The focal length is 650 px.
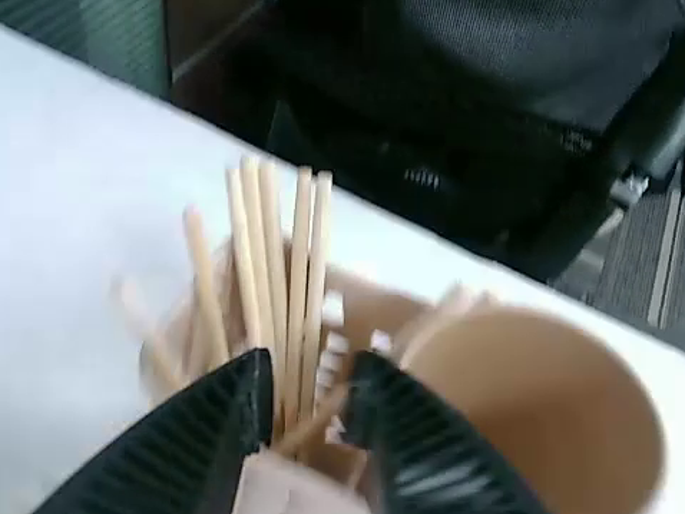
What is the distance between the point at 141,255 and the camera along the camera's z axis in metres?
0.399

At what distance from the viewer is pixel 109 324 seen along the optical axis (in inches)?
14.41

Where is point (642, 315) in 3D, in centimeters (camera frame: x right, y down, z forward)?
(70.9, 14.0, 159.7)

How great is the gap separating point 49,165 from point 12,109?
0.060m

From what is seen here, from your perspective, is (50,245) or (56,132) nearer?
(50,245)

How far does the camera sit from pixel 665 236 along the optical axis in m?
1.779

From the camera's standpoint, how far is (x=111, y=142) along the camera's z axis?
44.8 cm

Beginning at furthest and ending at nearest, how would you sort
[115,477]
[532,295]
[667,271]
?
[667,271] > [532,295] > [115,477]

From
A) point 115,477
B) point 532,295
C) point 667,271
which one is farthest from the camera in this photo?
point 667,271

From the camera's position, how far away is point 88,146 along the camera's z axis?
1.449 feet

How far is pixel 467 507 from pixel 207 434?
4.2 cm

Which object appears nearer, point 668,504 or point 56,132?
point 668,504

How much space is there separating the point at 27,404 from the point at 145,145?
0.199 meters

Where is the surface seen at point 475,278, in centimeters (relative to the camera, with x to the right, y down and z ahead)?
(8.8, 1.5, 44.3)

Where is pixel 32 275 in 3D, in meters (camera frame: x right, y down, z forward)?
(-0.184, 0.011, 0.376)

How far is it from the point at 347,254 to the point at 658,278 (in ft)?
4.836

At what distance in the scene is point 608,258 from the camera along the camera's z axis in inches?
66.58

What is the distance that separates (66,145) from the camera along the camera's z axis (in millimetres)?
439

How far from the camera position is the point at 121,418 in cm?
33.4

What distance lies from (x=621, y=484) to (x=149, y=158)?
354 millimetres

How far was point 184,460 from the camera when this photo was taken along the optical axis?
98mm

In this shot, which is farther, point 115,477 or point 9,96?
point 9,96

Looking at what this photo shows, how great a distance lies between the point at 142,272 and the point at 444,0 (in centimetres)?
40.4
